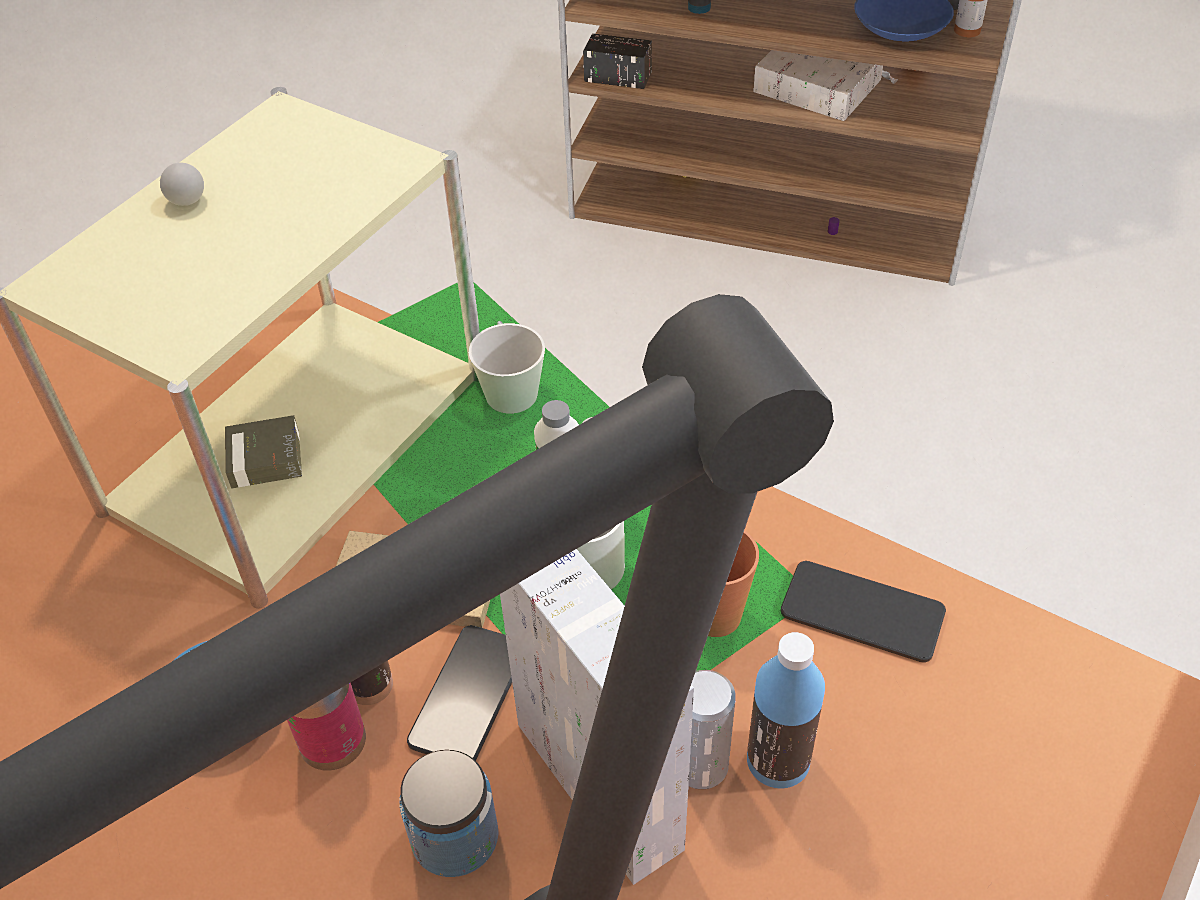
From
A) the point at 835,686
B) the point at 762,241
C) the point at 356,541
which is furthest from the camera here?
the point at 762,241

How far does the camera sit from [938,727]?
4.158ft

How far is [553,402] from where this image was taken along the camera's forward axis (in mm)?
1421

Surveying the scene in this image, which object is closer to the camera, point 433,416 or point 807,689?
point 807,689

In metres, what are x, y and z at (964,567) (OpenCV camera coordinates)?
(0.613, 0.198, 2.174)

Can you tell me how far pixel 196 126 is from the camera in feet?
10.161

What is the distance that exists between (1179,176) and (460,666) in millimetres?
2271

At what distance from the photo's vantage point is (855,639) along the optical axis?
1331mm

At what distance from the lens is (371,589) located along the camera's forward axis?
59.2cm

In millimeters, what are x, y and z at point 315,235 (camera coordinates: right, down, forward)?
(-281, -212, 1278)

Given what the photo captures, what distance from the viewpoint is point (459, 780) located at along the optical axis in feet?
3.717

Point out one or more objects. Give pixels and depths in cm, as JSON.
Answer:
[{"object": "cup", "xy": [508, 358], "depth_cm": 158.5}, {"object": "phone", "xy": [465, 695], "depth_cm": 129.4}]

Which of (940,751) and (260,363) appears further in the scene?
(260,363)

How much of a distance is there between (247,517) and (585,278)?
1370 millimetres

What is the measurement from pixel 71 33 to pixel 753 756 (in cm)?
300.3

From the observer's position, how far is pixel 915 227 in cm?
275.2

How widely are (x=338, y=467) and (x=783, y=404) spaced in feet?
3.206

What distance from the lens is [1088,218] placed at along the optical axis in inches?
109.60
